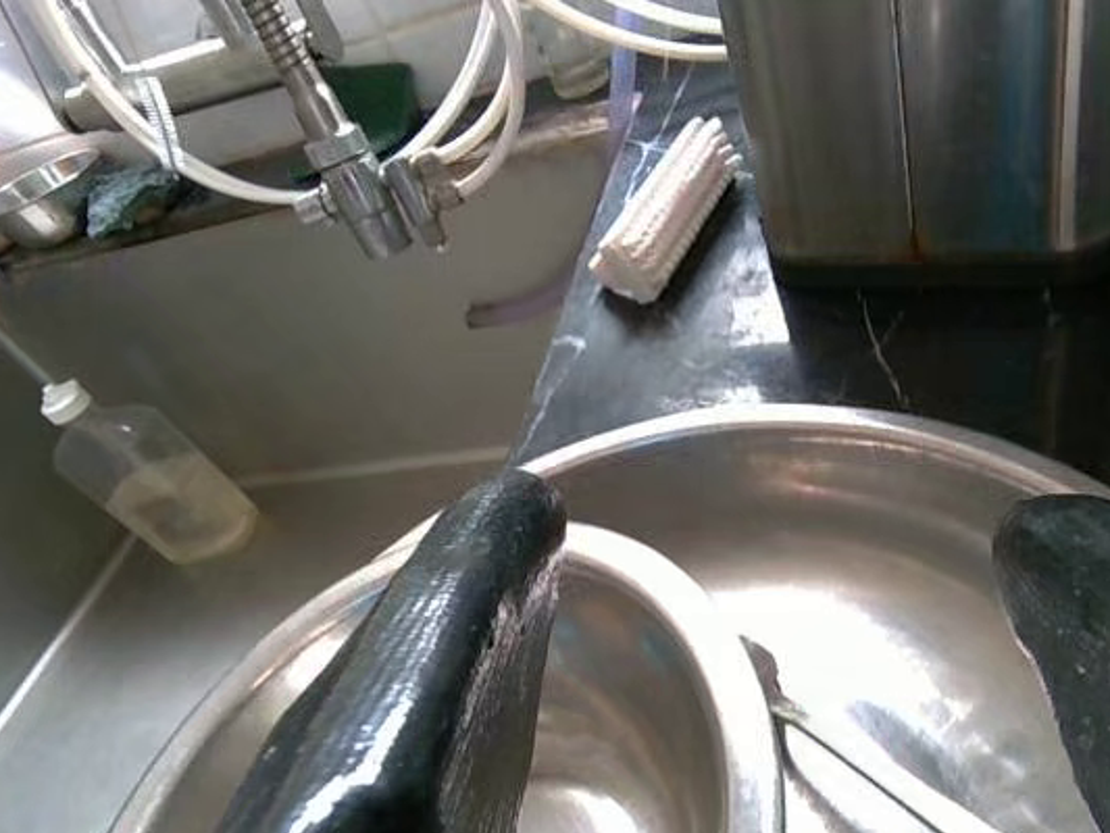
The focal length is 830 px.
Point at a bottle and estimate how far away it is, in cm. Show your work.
Position in the image: (125, 457)
Opposite edges: (44, 389), (235, 546)
Apparent size = √((235 - 44)² + (546 - 389)²) = 247 px
Real size ≈ 17.0 cm
Distance = focal length × real size / apparent size = 830 × 17.0 / 247 = 57.1 cm
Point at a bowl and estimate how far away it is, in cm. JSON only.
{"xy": [38, 207], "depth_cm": 53.6}
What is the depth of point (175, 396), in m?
0.64
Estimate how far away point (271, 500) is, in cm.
67.6
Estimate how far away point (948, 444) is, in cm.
16.9
